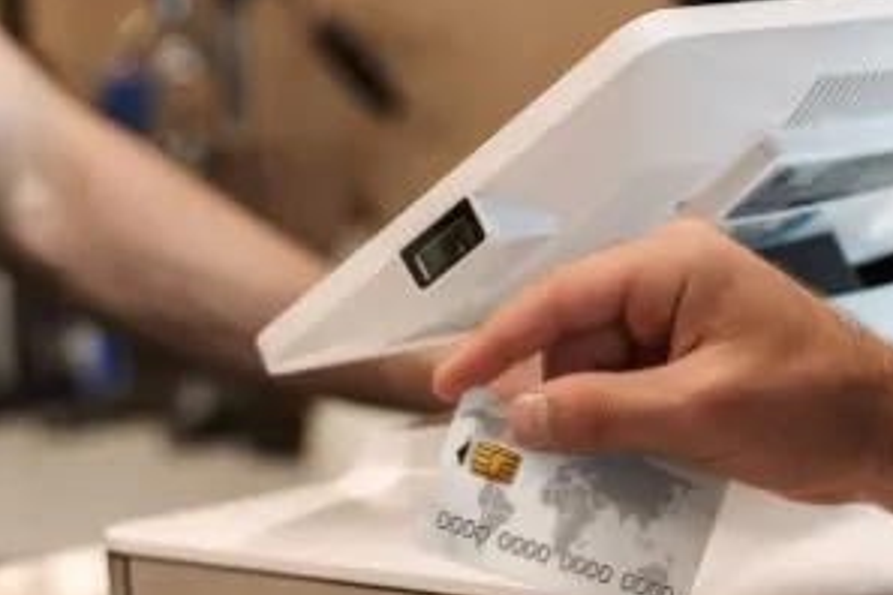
**Is it the spot at pixel [58, 244] or the white tablet that's closer to the camera? Reply in plain English.**
I'd say the white tablet.

**From this vantage point, how far off is the spot at pixel [840, 434]? Round it. Reply in plain English.**
Around 1.6 m.

**Estimate the camera's range to the credit card near [572, 518]. Round it. Reply in plain English.**
Roughly 1.5 m from the viewpoint.

**Could you check if the spot at pixel [629, 371] is closer to the camera than 1 m?**
No

